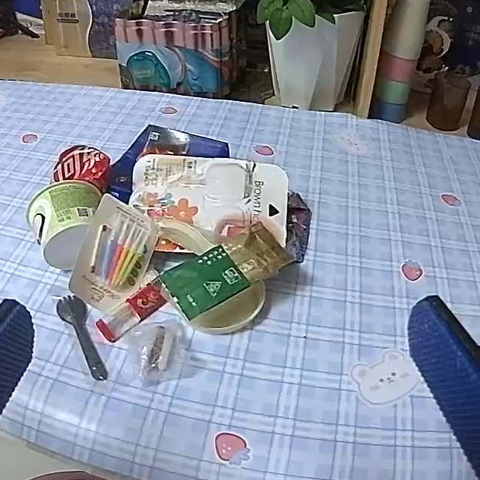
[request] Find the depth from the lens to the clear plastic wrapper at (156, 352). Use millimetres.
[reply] 390
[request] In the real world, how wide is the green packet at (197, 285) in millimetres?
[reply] 62
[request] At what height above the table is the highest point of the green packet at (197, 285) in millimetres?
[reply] 59
